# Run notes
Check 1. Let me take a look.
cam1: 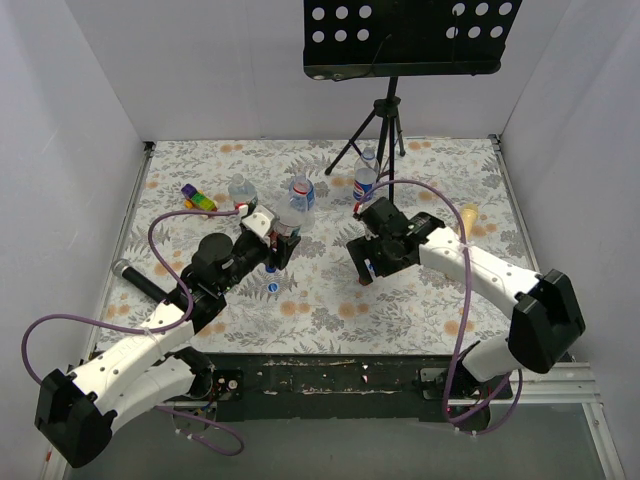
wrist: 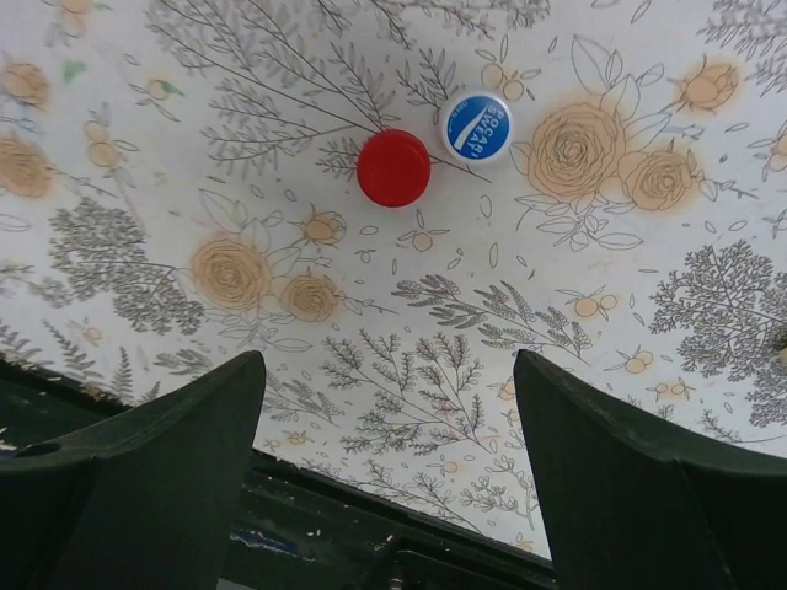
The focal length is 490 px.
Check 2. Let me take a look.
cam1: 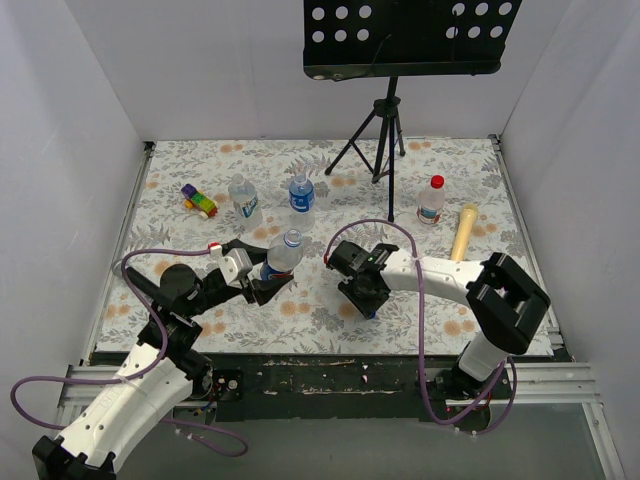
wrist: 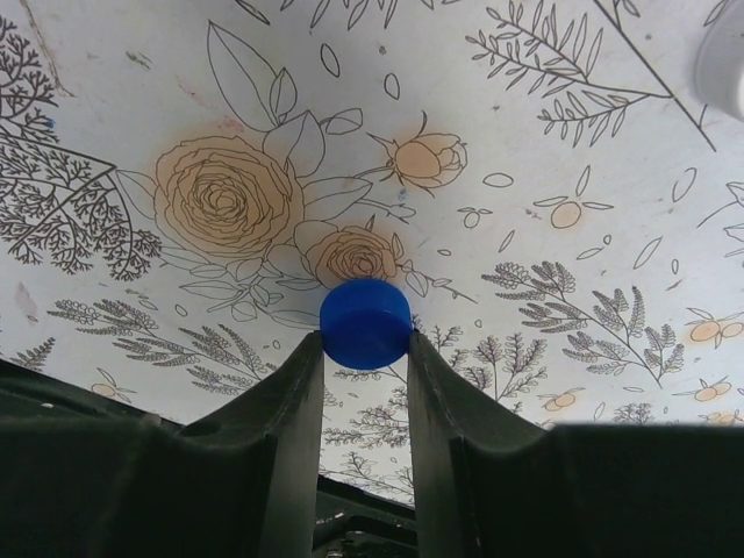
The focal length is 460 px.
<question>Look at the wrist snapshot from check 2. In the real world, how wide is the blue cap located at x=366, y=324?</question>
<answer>29mm.</answer>
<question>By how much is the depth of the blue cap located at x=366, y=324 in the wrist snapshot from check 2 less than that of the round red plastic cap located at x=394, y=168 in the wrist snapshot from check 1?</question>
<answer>64mm.</answer>
